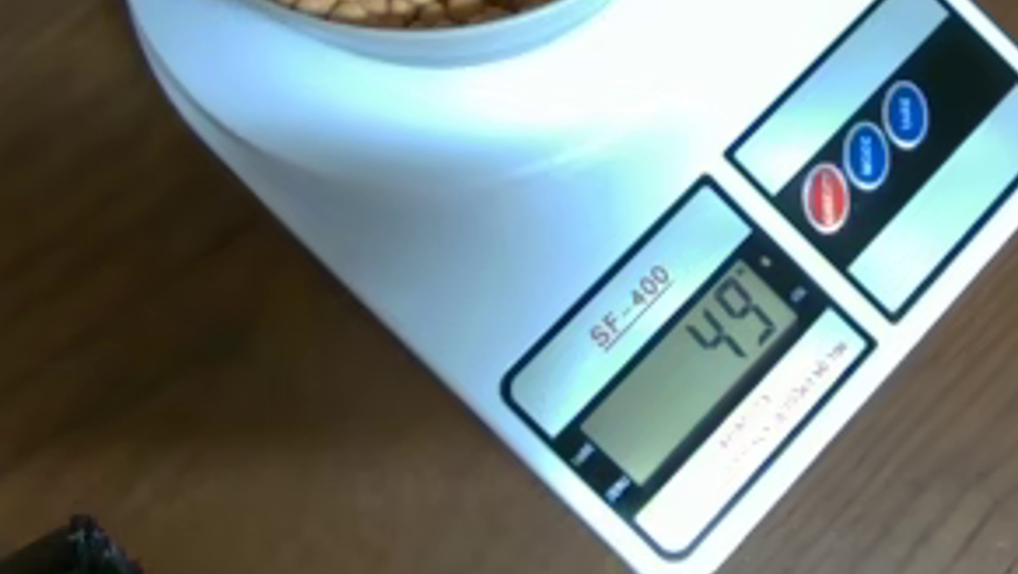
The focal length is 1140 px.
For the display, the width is 19 millimeters.
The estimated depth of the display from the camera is 255 millimeters.
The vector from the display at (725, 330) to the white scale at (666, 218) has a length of 28 millimeters.
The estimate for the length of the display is 51 millimeters.
